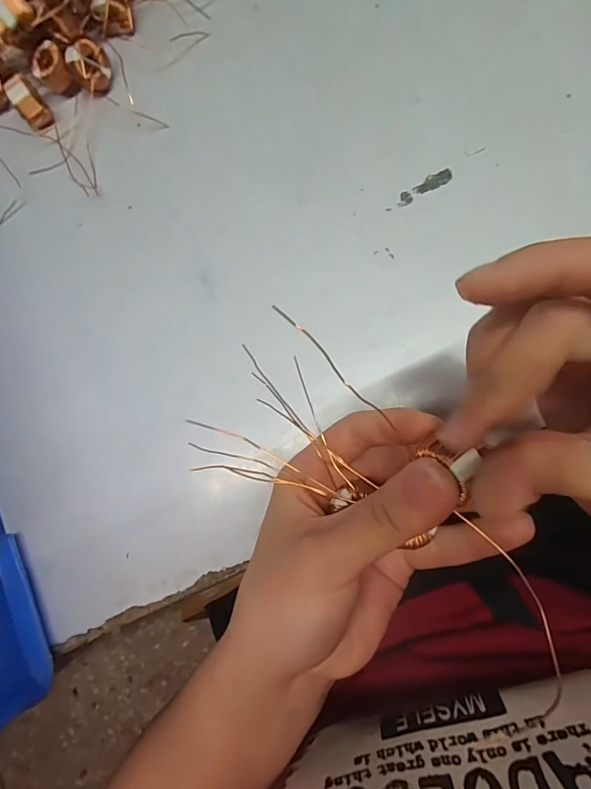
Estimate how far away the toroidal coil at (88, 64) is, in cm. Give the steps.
Opposite edges: (75, 42), (107, 93)
Real size ≈ 3.7 cm
Size in the image = sqrt((107 - 75)^2 + (93 - 42)^2) = 60 px
Focal length ≈ 400 px
Distance from the camera = focal length * real size / size in the image = 400 * 3.7 / 60 = 24.7 cm
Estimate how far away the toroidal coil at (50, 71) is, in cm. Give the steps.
Opposite edges: (41, 43), (63, 95)
Real size ≈ 3.5 cm
Size in the image = sqrt((63 - 41)^2 + (95 - 43)^2) = 56 px
Distance from the camera = focal length * real size / size in the image = 400 * 3.5 / 56 = 25.0 cm
